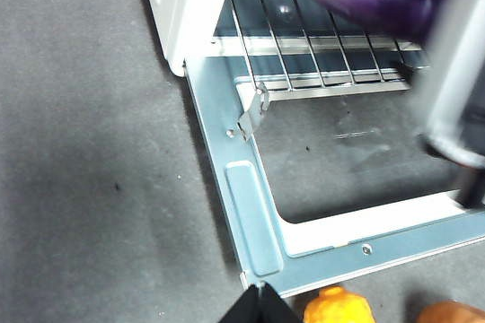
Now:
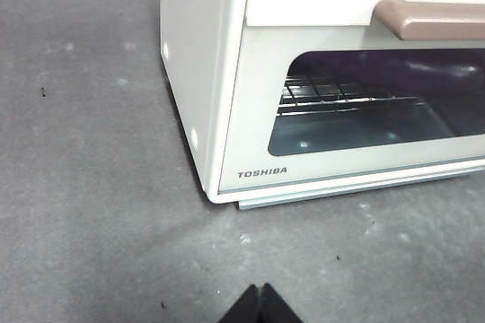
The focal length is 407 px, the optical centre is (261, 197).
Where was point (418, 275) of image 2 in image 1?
[383, 172]
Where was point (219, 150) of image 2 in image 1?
[189, 11]
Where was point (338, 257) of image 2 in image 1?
[307, 148]
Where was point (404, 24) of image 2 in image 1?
out of view
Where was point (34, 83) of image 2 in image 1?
out of view
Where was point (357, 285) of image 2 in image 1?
[322, 179]
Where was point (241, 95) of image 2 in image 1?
out of view
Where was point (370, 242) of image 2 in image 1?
[342, 134]
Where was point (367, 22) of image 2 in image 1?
out of view
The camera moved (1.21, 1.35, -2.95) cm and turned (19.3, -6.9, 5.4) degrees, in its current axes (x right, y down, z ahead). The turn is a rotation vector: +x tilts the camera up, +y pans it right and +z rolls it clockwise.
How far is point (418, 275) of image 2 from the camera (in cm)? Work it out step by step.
In image 1: (383, 172)
Lens distortion: small
Without the rotation = (383, 172) rotated by (-19.3, 6.9, -5.4) degrees = (448, 299)
Shift in x = 448 − 418 = 30 px
Pixels from centre = 448 − 261 = 187 px
Depth = (focal length × move right − pixels from centre × move ahead) / shift = (407 × 1.21 − 187 × (-2.95)) / 30 = (492.47 − (-551.65)) / 30 = 1044.12 / 30 = 34.8 cm
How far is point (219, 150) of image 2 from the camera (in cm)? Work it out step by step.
In image 1: (189, 11)
Lens distortion: small
Without the rotation = (189, 11) rotated by (-19.3, 6.9, -5.4) degrees = (234, 165)
Shift in x = 234 − 219 = 15 px
Pixels from centre = 234 − 261 = -27 px
Depth = (focal length × move right − pixels from centre × move ahead) / shift = (407 × 1.21 − (-27) × (-2.95)) / 15 = (492.47 − 79.65) / 15 = 412.82 / 15 = 27.5 cm
